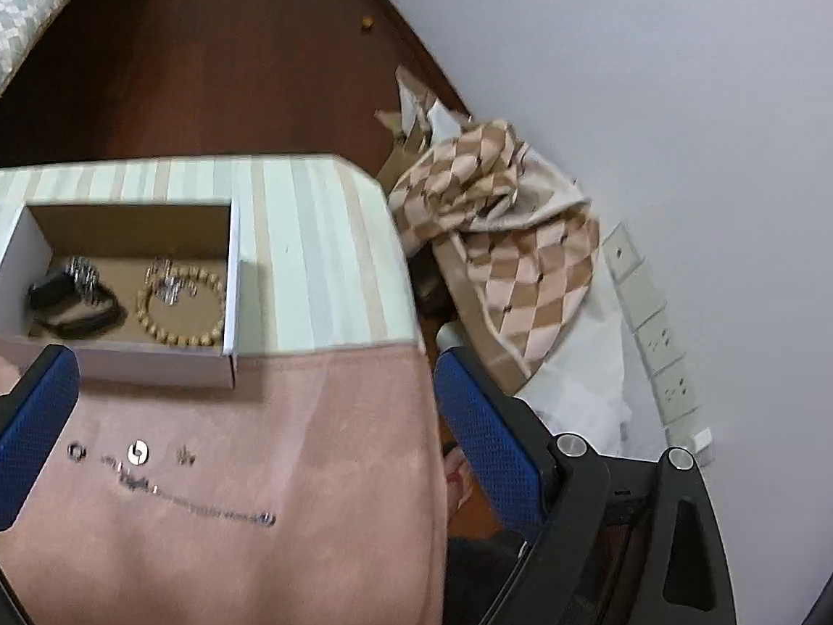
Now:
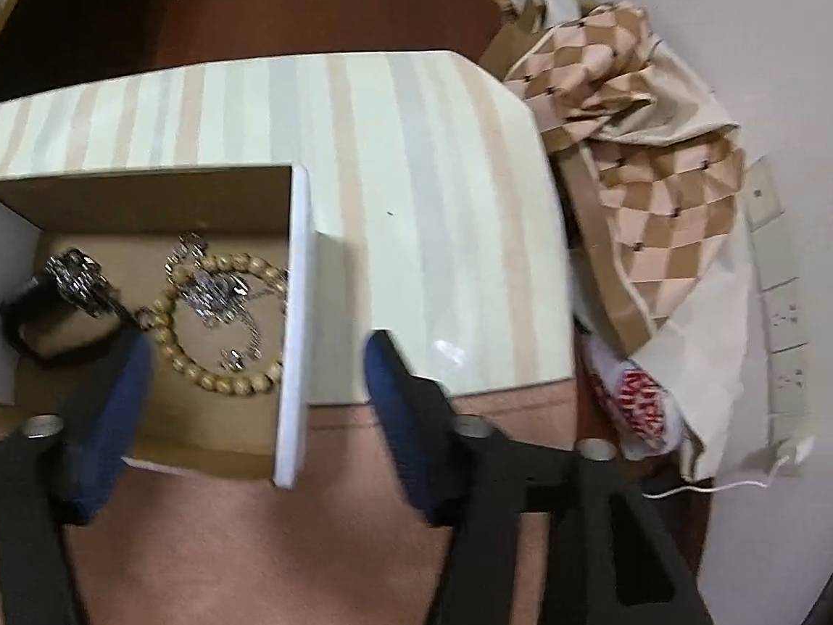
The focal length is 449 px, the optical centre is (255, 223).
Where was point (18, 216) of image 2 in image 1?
[44, 236]
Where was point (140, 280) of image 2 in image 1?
[125, 283]
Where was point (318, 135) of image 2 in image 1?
[243, 205]
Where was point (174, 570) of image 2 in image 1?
[143, 480]
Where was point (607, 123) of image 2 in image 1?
[475, 216]
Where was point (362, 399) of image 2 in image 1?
[272, 353]
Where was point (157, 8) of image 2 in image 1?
[108, 123]
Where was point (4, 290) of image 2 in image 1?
[29, 282]
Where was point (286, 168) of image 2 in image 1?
[227, 207]
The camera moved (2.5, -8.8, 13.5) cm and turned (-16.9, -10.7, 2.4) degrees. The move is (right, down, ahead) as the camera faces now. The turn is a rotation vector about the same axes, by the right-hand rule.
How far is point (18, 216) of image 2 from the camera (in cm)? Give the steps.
Match in image 1: (44, 236)
Lens distortion: too large to triangulate
Depth by eye ~ 24.2 cm
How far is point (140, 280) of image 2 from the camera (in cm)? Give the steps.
Match in image 1: (125, 283)
Lens distortion: small
With the camera's turn undone = (125, 283) rotated by (16.9, 10.7, -2.4) degrees = (212, 153)
Disparity in y = 153 - 280 = -127 px
Pixels from centre = 153 - 223 = -70 px
Depth = (focal length * move down - pixels from centre * move ahead) / disparity = (449 * (-8.8) - (-70) * 13.5) / (-127) = (-3951.2 - (-945)) / (-127) = -3006.2 / (-127) = 23.7 cm
